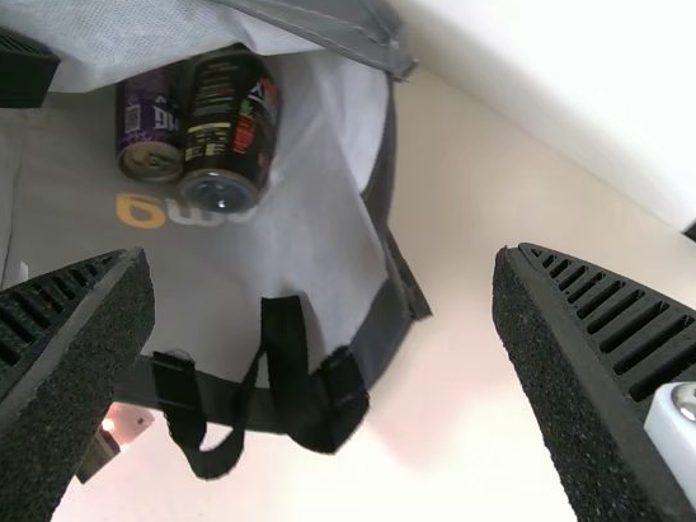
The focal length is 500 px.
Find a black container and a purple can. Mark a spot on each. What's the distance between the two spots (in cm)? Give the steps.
Black container: at (230, 122), depth ≈ 38.4 cm
Purple can: at (153, 122), depth ≈ 39.1 cm
Gap in the image plane ≈ 6.3 cm
Depth gap = 39.1 - 38.4 = 0.7 cm
Total distance = √(gap in the image plane² + depth gap²) = √(6.3² + 0.7²) = 6.3 cm
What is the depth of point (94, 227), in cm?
35.4
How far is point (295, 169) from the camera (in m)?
0.398
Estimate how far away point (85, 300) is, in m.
0.091
